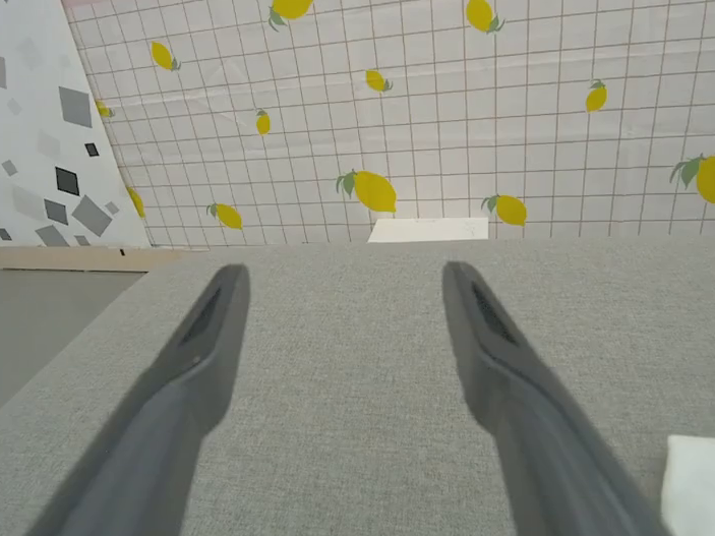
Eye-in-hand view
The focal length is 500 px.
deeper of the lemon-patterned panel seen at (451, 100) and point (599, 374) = lemon-patterned panel seen at (451, 100)
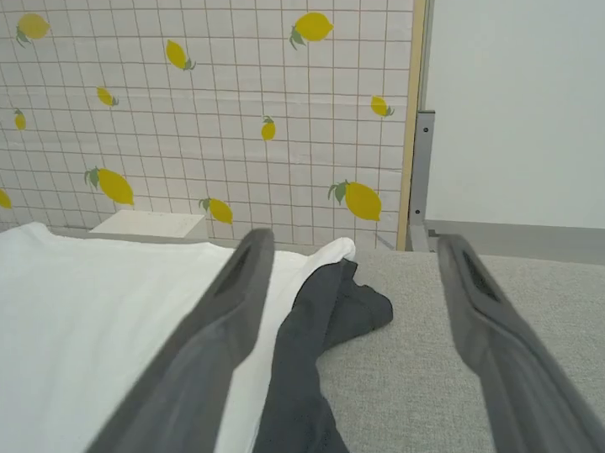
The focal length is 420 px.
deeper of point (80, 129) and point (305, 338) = point (80, 129)
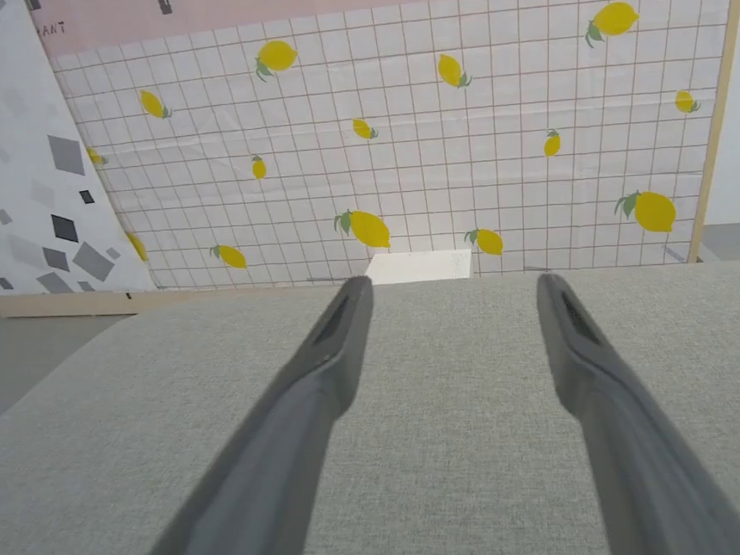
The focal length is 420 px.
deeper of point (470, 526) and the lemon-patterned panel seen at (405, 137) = lemon-patterned panel seen at (405, 137)
